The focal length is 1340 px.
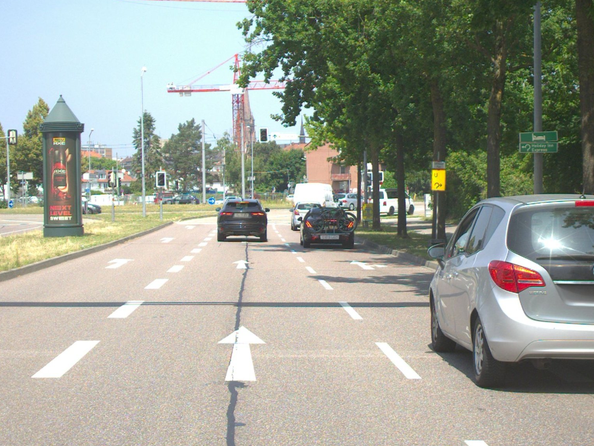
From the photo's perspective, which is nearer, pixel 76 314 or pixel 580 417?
pixel 580 417

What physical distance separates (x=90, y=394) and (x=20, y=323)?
6.25 metres

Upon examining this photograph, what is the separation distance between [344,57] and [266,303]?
84.1 feet

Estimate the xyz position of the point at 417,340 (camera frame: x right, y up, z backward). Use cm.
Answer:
(133, -129, -1483)

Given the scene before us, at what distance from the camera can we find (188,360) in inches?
498

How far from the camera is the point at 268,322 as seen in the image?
16.8 m

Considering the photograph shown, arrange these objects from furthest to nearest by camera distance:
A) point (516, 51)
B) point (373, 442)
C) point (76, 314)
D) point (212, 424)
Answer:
point (516, 51), point (76, 314), point (212, 424), point (373, 442)

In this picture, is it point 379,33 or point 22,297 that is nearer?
point 22,297

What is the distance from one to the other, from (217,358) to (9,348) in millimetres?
2346

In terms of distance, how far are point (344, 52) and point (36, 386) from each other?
102 ft

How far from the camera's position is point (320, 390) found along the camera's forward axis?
35.2 feet

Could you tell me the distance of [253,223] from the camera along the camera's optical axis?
50506 mm

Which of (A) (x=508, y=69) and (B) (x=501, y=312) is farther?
(A) (x=508, y=69)

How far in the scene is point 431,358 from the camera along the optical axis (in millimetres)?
13026

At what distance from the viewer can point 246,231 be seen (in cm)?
5128

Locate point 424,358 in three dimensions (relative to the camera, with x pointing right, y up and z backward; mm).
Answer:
(1240, -1306, -13022)

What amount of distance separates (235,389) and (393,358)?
8.92 ft

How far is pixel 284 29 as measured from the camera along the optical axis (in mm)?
39722

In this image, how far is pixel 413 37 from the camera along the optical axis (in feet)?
126

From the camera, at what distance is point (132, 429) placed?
29.2ft

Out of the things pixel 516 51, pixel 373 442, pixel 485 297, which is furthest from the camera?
pixel 516 51

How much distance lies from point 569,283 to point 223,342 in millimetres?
5497

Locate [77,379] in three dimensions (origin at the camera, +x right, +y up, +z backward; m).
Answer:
(-1.87, -1.32, -11.41)
